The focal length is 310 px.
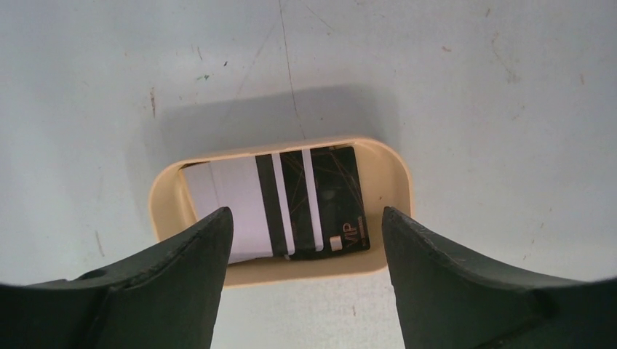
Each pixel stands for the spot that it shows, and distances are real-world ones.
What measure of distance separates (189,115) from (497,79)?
24.2 centimetres

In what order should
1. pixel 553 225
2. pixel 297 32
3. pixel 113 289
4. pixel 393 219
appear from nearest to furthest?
pixel 113 289 < pixel 393 219 < pixel 297 32 < pixel 553 225

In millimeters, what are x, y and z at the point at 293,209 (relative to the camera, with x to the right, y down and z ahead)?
(-13, 26, 241)

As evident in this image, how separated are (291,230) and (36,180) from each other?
230 millimetres

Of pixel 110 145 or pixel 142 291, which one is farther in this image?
pixel 110 145

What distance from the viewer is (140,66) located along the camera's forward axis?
24.5 cm

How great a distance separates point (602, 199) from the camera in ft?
0.832

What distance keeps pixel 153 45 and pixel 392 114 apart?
0.194 meters

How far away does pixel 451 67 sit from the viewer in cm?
23.5

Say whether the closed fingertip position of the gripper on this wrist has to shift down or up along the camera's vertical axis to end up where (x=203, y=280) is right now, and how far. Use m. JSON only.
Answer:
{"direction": "down", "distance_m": 0.018}

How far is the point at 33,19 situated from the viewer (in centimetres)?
24.0

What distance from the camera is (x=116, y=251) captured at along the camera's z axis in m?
0.283

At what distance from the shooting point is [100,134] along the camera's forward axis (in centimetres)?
25.9

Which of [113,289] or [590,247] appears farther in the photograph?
[590,247]

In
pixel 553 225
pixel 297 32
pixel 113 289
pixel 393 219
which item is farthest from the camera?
pixel 553 225

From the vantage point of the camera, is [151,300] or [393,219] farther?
[393,219]

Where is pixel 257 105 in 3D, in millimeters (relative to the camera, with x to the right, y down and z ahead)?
(-41, -56, 248)

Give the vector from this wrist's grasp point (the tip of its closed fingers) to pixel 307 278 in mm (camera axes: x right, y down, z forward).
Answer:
(-1, 60, 87)

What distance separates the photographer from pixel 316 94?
244 millimetres

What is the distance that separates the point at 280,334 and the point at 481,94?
0.273 metres

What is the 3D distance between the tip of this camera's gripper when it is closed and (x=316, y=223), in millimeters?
96

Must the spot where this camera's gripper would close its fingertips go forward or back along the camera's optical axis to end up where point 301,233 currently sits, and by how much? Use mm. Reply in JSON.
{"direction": "forward", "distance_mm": 96}

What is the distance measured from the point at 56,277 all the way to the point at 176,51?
0.792ft

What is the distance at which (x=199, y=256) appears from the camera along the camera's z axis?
10.3 cm

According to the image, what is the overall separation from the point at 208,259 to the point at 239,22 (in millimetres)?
191

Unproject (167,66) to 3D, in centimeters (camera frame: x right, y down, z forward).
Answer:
(-11.2, -8.6, 24.4)

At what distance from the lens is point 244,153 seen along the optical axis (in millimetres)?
231
